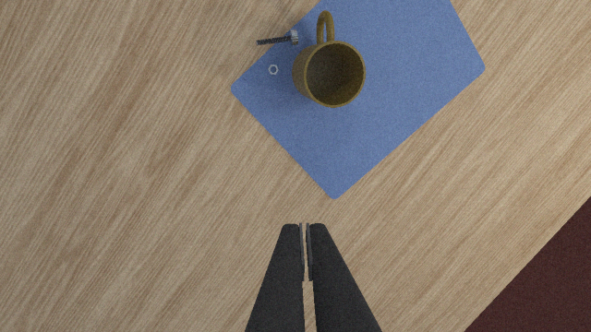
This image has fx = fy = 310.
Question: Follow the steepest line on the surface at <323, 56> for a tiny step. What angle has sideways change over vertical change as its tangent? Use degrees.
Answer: ~90 deg

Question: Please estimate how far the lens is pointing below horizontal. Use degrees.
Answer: ~69 deg

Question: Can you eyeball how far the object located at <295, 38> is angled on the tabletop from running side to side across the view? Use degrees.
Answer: ~8 deg

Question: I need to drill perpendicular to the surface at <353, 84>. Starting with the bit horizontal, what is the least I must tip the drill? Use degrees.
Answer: ~0 deg

